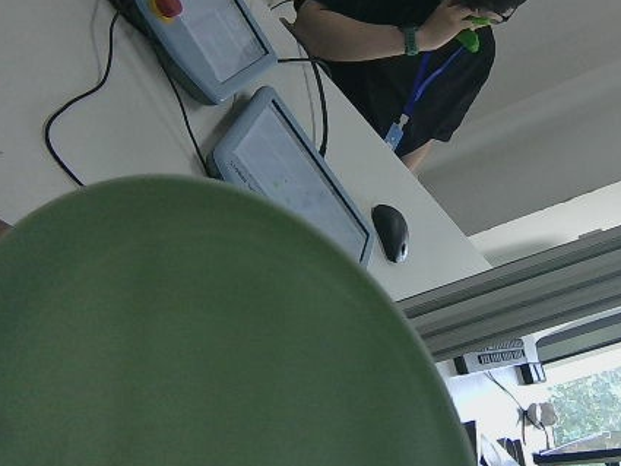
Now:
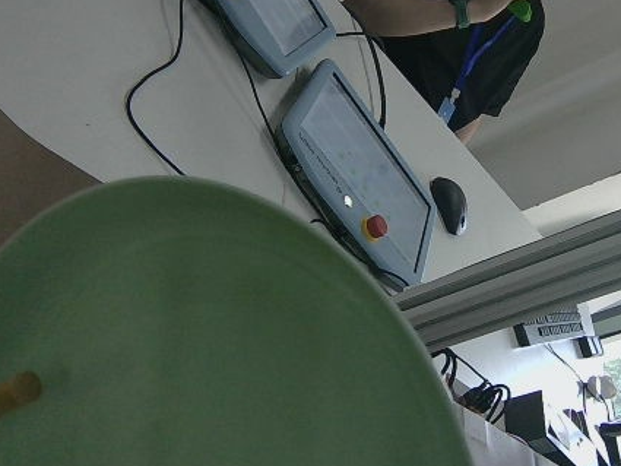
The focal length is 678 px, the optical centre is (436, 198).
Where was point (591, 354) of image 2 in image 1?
[532, 381]
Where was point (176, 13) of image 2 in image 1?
[105, 38]
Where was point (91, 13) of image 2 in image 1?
[12, 38]
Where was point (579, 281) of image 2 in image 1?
[487, 324]
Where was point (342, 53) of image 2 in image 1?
[284, 79]
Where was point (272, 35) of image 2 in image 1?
[208, 62]
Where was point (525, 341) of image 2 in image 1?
[463, 369]
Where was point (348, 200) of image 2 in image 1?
hidden
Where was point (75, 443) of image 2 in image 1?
out of view
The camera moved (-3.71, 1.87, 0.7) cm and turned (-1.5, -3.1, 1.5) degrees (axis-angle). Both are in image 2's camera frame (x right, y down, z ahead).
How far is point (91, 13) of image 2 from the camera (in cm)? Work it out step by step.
In image 1: (12, 38)
Lens distortion: small
Corrected for the turn = (12, 38) rotated by (1.5, 3.1, -1.5) degrees = (55, 35)
Parallax in x = 55 - 91 = -36 px
Pixels from centre = 55 - 436 = -381 px
Depth = (focal length * move right - pixels from centre * move ahead) / parallax = (678 * (-3.71) - (-381) * 0.7) / (-36) = (-2515.38 - (-266.7)) / (-36) = -2248.68 / (-36) = 62.5 cm
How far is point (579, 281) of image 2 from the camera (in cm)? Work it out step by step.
In image 1: (487, 324)
Lens distortion: small
Corrected for the turn = (487, 324) rotated by (1.5, 3.1, -1.5) degrees = (527, 305)
Parallax in x = 527 - 579 = -52 px
Pixels from centre = 527 - 436 = 91 px
Depth = (focal length * move right - pixels from centre * move ahead) / parallax = (678 * (-3.71) - 91 * 0.7) / (-52) = (-2515.38 - 63.7) / (-52) = -2579.08 / (-52) = 49.6 cm
